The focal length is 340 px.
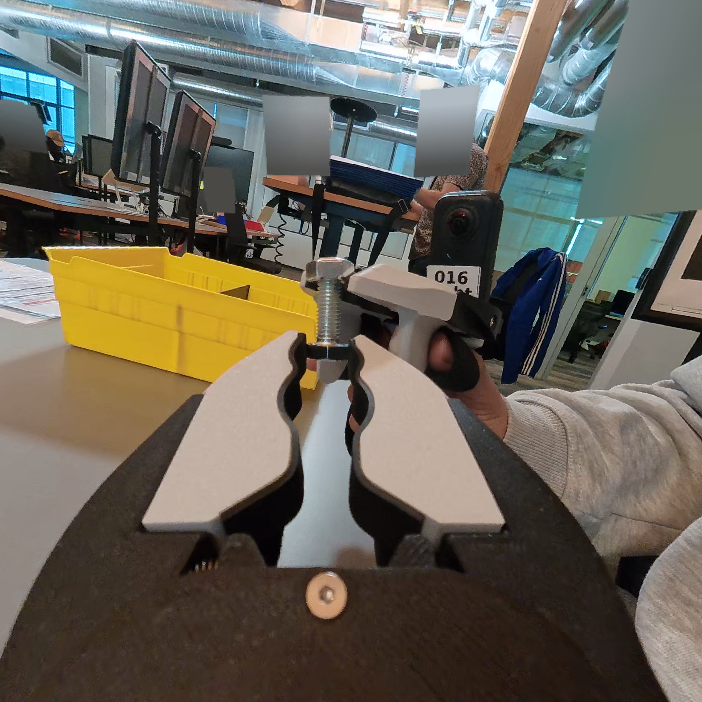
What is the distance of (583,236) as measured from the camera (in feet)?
16.507

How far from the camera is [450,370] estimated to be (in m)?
0.176

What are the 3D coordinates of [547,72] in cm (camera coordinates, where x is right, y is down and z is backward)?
(164.6, -235.0, -310.5)

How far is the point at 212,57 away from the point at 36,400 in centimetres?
586.9

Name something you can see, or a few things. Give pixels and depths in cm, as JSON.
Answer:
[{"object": "grey table", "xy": [12, 417], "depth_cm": 24.1}, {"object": "grey sleeve", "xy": [615, 448], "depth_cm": 27.6}, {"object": "single dark nut", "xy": [325, 351], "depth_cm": 13.2}]

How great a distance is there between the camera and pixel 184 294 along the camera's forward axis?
32.7 cm

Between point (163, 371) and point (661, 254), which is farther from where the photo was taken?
point (661, 254)

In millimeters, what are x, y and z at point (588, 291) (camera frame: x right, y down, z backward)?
(2364, -578, -3627)

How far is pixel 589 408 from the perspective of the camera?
29.0 cm

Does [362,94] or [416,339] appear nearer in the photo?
[416,339]

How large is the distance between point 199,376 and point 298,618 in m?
0.354

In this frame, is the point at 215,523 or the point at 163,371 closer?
the point at 215,523

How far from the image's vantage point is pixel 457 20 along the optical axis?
3630 mm

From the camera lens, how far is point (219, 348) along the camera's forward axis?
1.139 feet

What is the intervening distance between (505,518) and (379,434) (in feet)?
0.099

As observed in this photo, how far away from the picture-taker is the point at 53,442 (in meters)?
0.230

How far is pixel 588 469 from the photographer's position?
26.6 cm

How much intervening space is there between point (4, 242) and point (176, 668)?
4.989 metres
